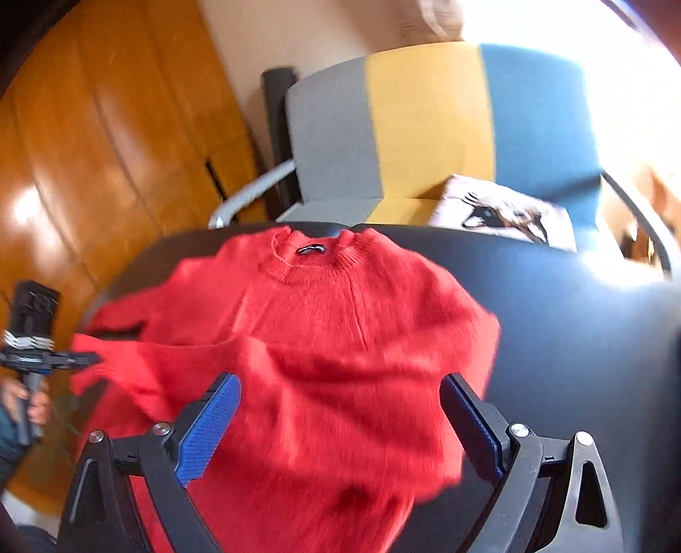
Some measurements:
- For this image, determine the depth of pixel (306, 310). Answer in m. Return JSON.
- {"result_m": 0.269}
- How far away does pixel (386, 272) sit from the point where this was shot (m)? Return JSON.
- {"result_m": 0.270}
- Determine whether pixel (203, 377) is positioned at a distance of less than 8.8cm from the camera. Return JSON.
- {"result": false}
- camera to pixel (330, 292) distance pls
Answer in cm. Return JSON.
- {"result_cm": 27.8}
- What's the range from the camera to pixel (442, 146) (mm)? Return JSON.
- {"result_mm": 649}
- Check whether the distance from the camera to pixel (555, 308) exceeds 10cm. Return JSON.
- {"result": true}
